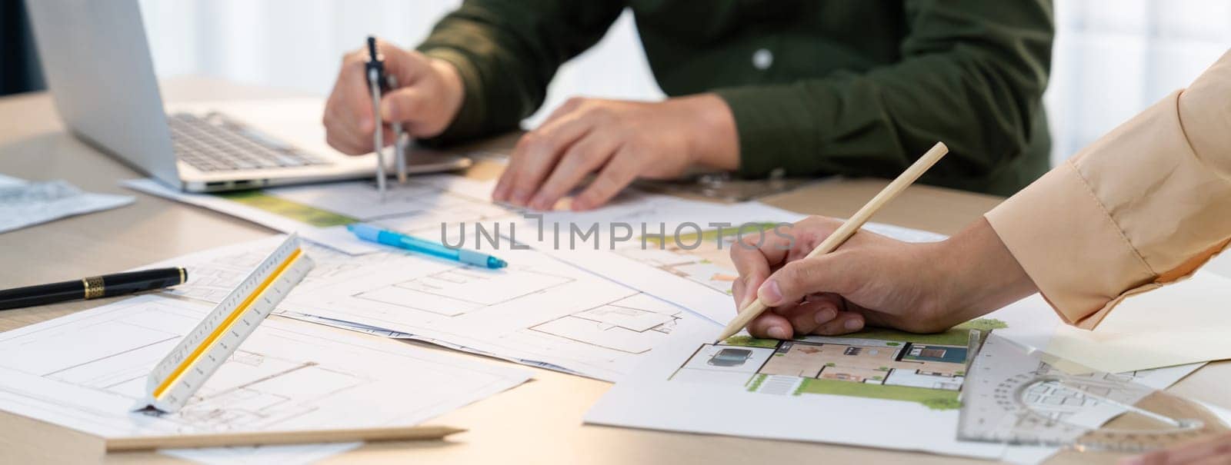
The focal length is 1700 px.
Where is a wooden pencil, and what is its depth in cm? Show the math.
Pixel: (277, 438)
Opposite edges: (108, 443), (462, 430)
Apparent span = √((462 - 108)² + (443 - 430)²) = 354 px
Actual span ≈ 15.9 cm
Depth = focal length × actual span / apparent span = 1700 × 15.9 / 354 = 76.4 cm
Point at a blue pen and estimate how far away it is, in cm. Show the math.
Pixel: (424, 246)
Opposite edges: (346, 227), (508, 264)
Apparent span = √((508 - 346)² + (264 - 227)²) = 166 px
Actual span ≈ 10.3 cm
Depth = focal length × actual span / apparent span = 1700 × 10.3 / 166 = 105.5 cm
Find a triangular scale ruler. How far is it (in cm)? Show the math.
Pixel: (225, 329)
Opposite edges: (141, 409), (301, 249)
Apparent span = √((301 - 141)² + (409 - 249)²) = 226 px
Actual span ≈ 11.7 cm
Depth = focal length × actual span / apparent span = 1700 × 11.7 / 226 = 88.0 cm
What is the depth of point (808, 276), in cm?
87.6
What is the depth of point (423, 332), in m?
0.90
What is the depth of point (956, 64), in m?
1.27
